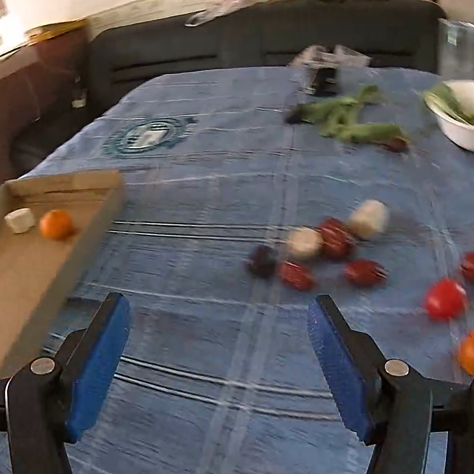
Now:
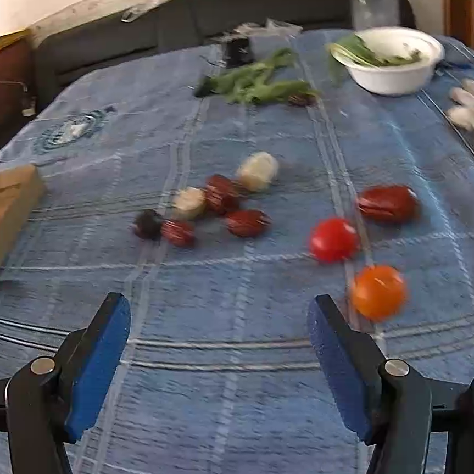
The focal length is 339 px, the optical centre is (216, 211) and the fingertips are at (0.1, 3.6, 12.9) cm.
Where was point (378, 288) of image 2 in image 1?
out of view
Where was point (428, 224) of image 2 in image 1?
out of view
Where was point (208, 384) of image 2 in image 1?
[334, 433]
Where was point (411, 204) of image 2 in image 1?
out of view
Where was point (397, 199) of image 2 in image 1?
out of view
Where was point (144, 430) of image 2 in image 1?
out of view
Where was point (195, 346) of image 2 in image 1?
[319, 395]
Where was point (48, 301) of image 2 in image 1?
[144, 331]
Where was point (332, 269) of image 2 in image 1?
[440, 326]
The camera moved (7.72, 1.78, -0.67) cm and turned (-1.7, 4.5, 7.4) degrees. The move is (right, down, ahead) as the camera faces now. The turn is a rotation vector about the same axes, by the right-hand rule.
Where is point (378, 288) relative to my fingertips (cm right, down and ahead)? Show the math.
Same point in image 1: out of view, so can't triangulate
Estimated depth ≈ 17.2 cm
Right of the camera ≈ 9.2 cm
Down from the camera ≈ 4.4 cm
Offset = (right, down, depth) - fingertips = (9.2, 4.4, 17.2) - (0.1, 3.6, 12.9) = (9.1, 0.8, 4.3) cm
If I closed now, would that point be between the fingertips? no
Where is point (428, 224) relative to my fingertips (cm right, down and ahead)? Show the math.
Same point in image 1: out of view, so can't triangulate
Estimated depth ≈ 21.7 cm
Right of the camera ≈ 15.8 cm
Down from the camera ≈ 1.0 cm
Offset = (right, down, depth) - fingertips = (15.8, 1.0, 21.7) - (0.1, 3.6, 12.9) = (15.7, -2.6, 8.8) cm
If I closed now, would that point be between the fingertips? no
